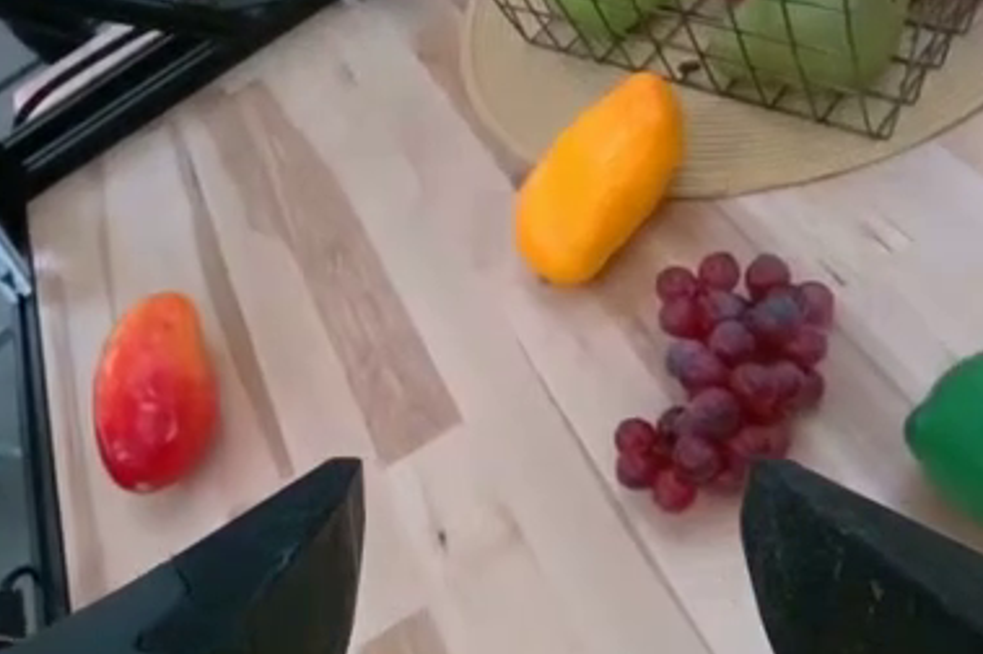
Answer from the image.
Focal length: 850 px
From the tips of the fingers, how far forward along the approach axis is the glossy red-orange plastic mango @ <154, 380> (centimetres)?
31.6 cm.
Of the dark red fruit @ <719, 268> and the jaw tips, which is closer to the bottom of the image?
The jaw tips.
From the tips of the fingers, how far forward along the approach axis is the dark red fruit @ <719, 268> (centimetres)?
26.4 cm.
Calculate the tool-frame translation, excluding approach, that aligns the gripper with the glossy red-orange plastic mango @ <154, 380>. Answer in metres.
Left 0.184 m and down 0.114 m.
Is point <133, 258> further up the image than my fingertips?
Yes.
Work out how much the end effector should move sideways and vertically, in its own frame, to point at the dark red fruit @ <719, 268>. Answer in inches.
Right 3.6 in and down 1.6 in.
